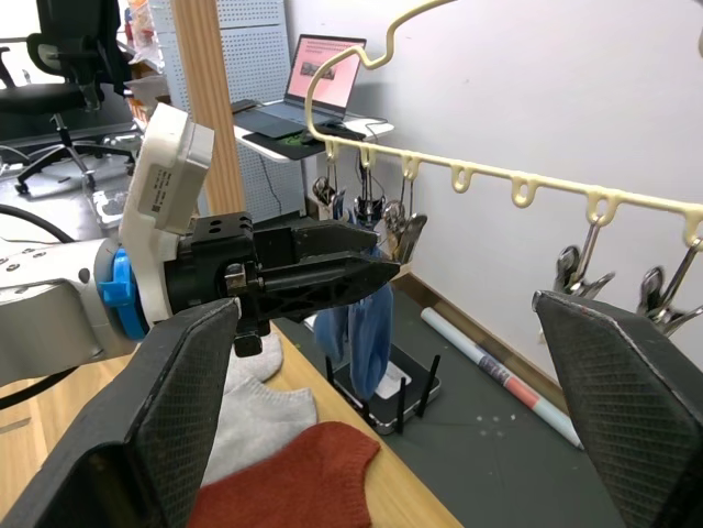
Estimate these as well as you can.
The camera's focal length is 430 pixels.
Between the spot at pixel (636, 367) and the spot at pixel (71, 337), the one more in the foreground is the spot at pixel (636, 367).
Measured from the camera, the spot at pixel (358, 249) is 254 mm away.
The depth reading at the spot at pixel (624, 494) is 72 mm.
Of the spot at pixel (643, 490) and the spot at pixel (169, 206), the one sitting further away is the spot at pixel (169, 206).
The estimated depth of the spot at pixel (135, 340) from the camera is 214 mm.
